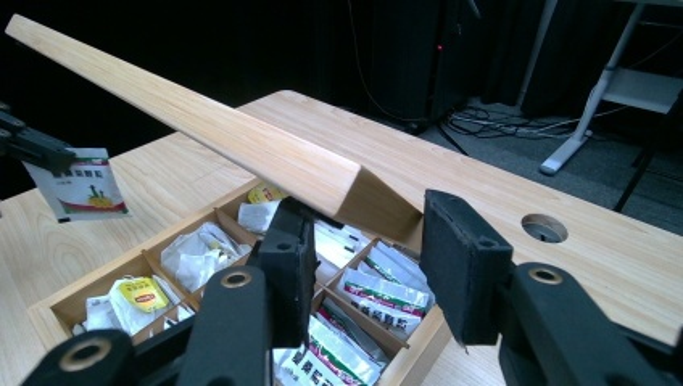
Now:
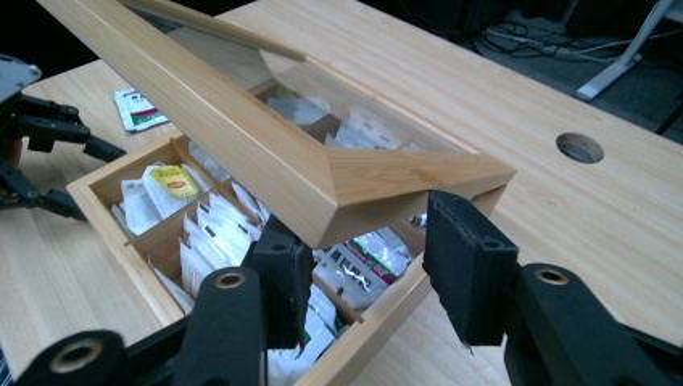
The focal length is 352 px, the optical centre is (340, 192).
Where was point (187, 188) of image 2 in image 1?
[156, 301]
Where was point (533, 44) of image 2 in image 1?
[495, 125]
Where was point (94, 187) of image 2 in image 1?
[56, 308]
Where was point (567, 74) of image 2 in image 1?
[530, 150]
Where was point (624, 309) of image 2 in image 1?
out of view
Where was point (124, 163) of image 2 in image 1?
[91, 279]
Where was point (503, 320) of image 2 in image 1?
on the gripper
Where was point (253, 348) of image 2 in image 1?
on the gripper
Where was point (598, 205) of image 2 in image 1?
hidden
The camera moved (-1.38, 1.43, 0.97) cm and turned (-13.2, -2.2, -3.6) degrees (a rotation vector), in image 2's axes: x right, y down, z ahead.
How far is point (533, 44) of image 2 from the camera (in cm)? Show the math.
Same point in image 1: (495, 125)
Lens distortion: small
Without the rotation = (495, 125) rotated by (13.2, 2.2, 3.6) degrees = (530, 45)
Disparity in x = 530 - 533 = -3 px, too small to triangulate
Depth ≈ 185.8 cm
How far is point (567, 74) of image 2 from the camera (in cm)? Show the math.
Same point in image 1: (530, 150)
Lens distortion: small
Without the rotation = (530, 150) rotated by (13.2, 2.2, 3.6) degrees = (564, 76)
Disparity in x = 564 - 567 = -3 px, too small to triangulate
Depth ≈ 168.2 cm
